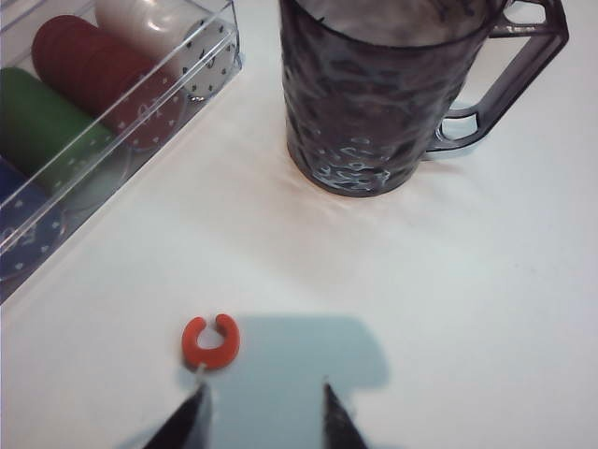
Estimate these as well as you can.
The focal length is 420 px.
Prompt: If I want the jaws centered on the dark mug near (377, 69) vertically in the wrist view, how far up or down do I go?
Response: Up by 5.3cm.

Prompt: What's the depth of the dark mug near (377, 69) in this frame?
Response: Approximately 13.1cm.

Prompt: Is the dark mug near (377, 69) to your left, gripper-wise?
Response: No.

